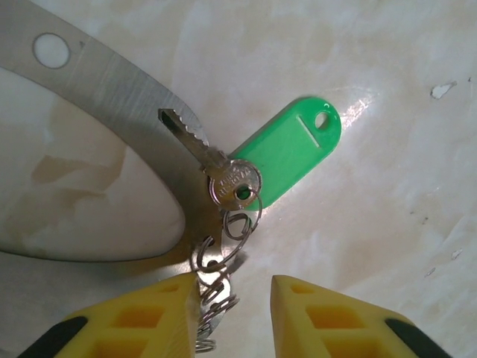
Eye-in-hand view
physical length of the green tag @ (295, 141): 3.5 cm
width of the green tag @ (295, 141) in scene: 2.3 cm
direct distance the key @ (235, 179)–the green tag @ (295, 141): 2.5 cm
